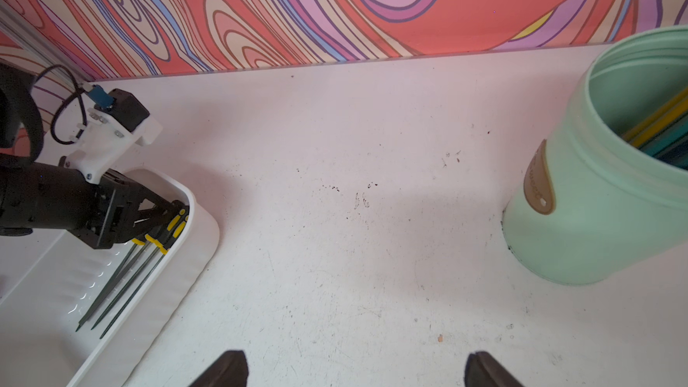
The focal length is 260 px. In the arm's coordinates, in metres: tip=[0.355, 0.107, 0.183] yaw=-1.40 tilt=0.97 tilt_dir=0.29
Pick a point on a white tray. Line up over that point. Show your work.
White tray: at (63, 368)
Spot straight below the gripper: (394, 369)
Offset right in the picture ≈ -0.382 m
Offset up in the picture ≈ -0.004 m
Picture right, in the arm's axes = (cos(yaw), sin(yaw)) = (cos(-1.40), sin(-1.40)) = (0.170, -0.985)
Picture up, in the arm's axes = (-sin(yaw), cos(yaw)) = (0.985, 0.170)
Move = offset right × picture right + offset up × picture up = -0.382 × (0.170, -0.985) + (-0.004) × (0.985, 0.170) = (-0.069, 0.376) m
Target = tip + move = (0.355, 0.107) + (-0.069, 0.376) = (0.286, 0.483) m
Length of the move = √((-0.069)² + 0.376²) = 0.382 m
Lined up to begin with (within 0.02 m)? 0.382 ≥ 0.02, so no
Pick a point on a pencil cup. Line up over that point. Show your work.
Pencil cup: at (602, 206)
Spot straight below the gripper: (394, 369)
Offset right in the picture ≈ 0.136 m
Offset up in the picture ≈ 0.080 m
Picture right, in the arm's axes = (cos(yaw), sin(yaw)) = (cos(-1.40), sin(-1.40)) = (0.170, -0.985)
Picture up, in the arm's axes = (-sin(yaw), cos(yaw)) = (0.985, 0.170)
Move = offset right × picture right + offset up × picture up = 0.136 × (0.170, -0.985) + 0.080 × (0.985, 0.170) = (0.102, -0.120) m
Target = tip + move = (0.355, 0.107) + (0.102, -0.120) = (0.457, -0.013) m
Length of the move = √(0.102² + (-0.120)²) = 0.157 m
Lined up to begin with (within 0.02 m)? 0.157 ≥ 0.02, so no
